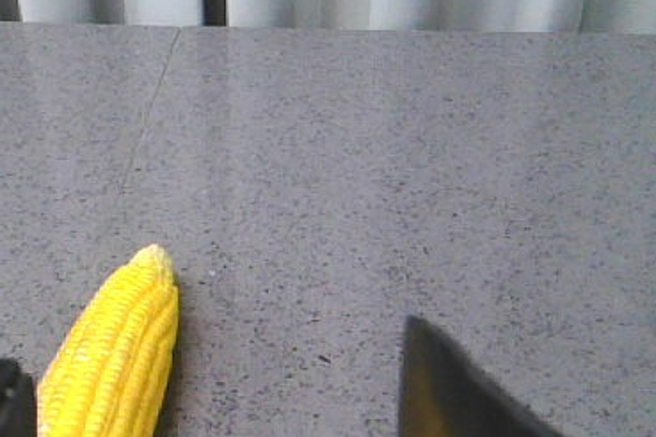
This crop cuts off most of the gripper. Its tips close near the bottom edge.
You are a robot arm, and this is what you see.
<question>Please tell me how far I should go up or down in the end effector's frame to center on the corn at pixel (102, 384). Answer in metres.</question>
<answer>Down: 0.120 m</answer>
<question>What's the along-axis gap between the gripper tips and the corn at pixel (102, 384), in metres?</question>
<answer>0.186 m</answer>
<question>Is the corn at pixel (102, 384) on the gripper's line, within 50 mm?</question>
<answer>No</answer>
